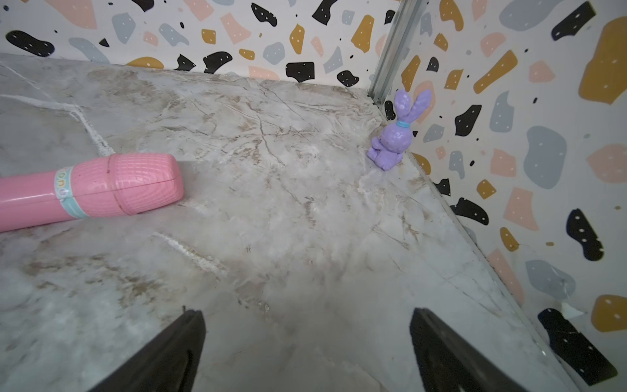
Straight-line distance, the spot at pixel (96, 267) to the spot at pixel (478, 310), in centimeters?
My estimate is 30.2cm.
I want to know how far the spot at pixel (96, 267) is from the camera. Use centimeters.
It's about 15.5cm away.
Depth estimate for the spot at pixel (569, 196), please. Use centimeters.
About 21.2cm from the camera.
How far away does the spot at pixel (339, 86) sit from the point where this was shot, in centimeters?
About 42.9cm from the camera.
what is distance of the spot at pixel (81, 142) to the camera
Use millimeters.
The depth is 223mm.
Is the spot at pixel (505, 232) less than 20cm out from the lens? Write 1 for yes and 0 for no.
0
